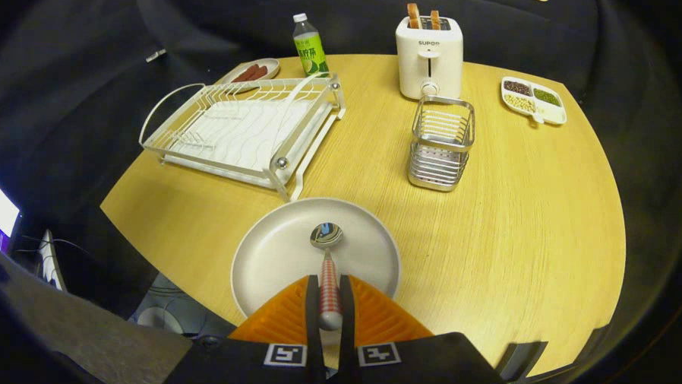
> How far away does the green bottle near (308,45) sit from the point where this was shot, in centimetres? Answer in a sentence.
The distance between the lens and the green bottle near (308,45) is 45.7 cm.
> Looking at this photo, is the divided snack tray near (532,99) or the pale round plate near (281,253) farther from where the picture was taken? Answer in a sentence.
Of the two, the divided snack tray near (532,99) and the pale round plate near (281,253), the farther is the divided snack tray.
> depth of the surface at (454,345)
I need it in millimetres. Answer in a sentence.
The depth of the surface at (454,345) is 63 mm.
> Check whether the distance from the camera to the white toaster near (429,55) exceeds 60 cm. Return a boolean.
false
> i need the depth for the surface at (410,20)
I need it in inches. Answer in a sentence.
The camera sees the surface at (410,20) at a depth of 13.9 in.
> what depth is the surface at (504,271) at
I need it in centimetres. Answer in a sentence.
The surface at (504,271) lies at roughly 22.4 cm from the camera.
